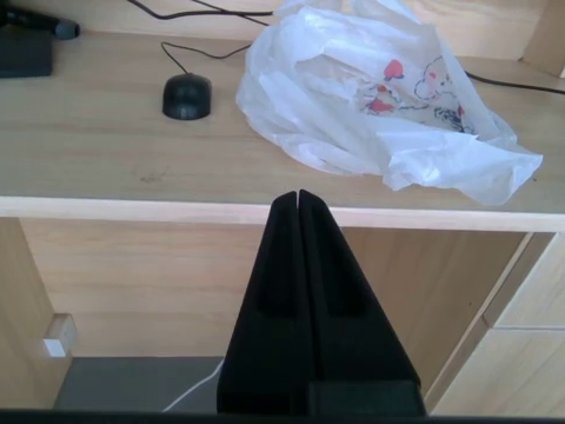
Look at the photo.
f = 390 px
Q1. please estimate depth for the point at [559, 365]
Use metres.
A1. 0.449

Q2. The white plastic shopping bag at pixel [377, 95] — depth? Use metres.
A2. 0.506

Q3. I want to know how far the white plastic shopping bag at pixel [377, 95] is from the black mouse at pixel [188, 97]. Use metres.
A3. 0.249

